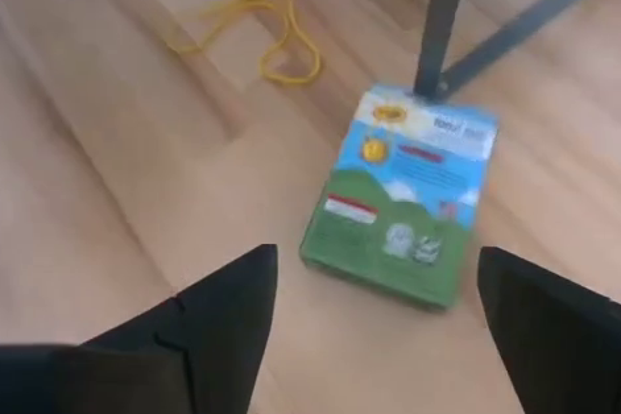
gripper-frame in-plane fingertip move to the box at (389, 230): 0.4 inches to the right, 1.3 inches down.
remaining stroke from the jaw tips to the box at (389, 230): 3.4 inches.
